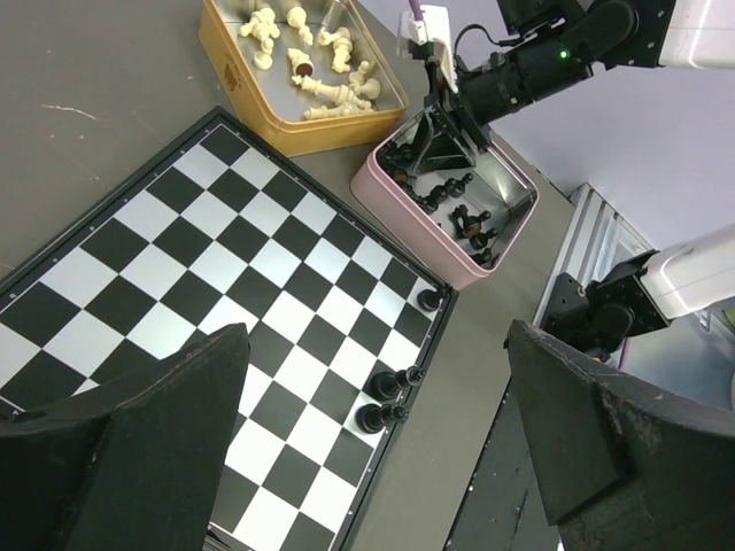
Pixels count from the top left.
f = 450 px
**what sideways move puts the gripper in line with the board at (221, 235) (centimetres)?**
left 13.6 cm

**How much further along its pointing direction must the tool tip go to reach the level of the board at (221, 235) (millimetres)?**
196 mm

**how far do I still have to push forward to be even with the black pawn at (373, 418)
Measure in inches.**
2.7 in

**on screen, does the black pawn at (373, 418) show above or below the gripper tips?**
below

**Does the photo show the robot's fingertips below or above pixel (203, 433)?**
above

